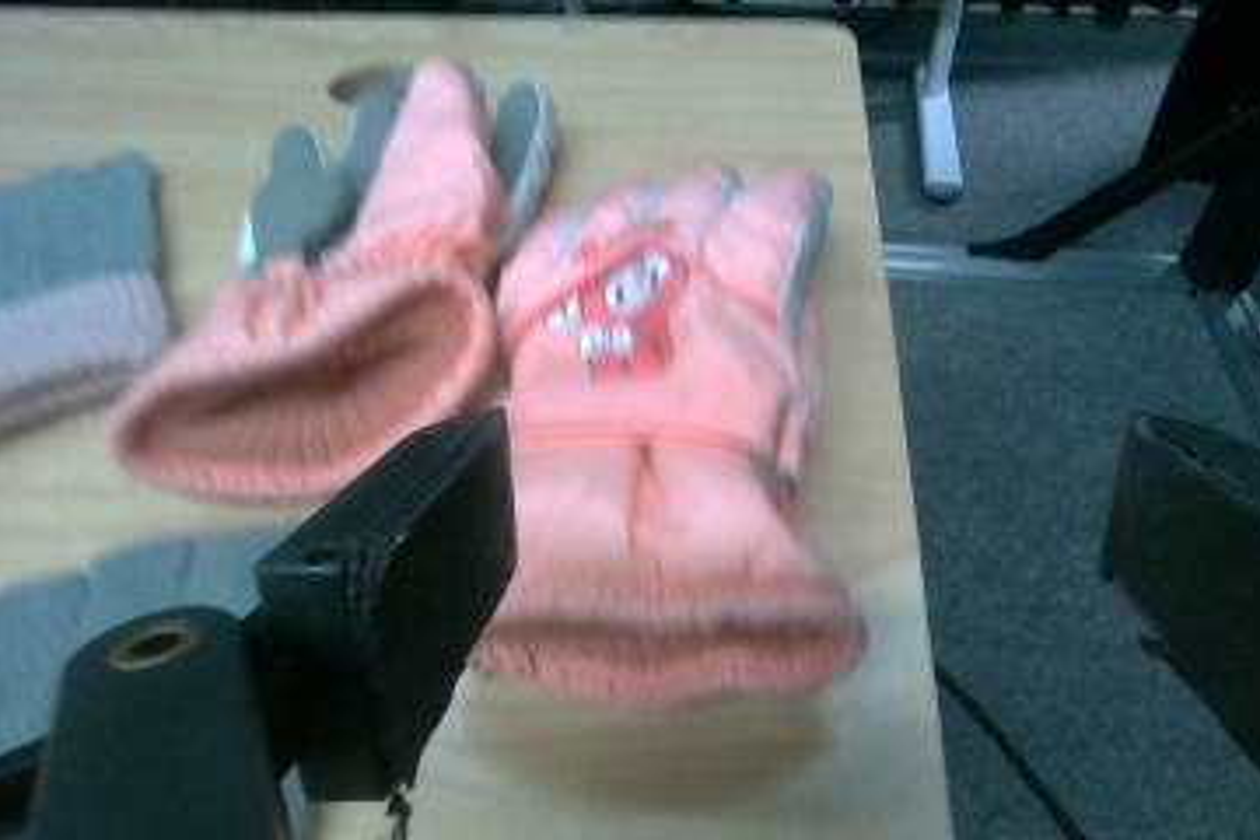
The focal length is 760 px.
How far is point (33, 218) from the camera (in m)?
0.295
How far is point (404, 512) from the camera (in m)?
0.068
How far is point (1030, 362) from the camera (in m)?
1.101
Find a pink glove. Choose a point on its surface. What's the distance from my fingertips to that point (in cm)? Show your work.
Where the fingertips would meet: at (793, 463), depth ≈ 11.2 cm
Pink glove: at (334, 355), depth ≈ 20.2 cm
Forward = object depth - fingertip depth = 20.2 - 11.2 = 9.0 cm
Right of the fingertips ≈ -11.5 cm
Down from the fingertips ≈ -2.4 cm
Total distance = √(forward² + right² + down²) = √(9.0² + (-11.5)² + (-2.4)²) = 14.8 cm
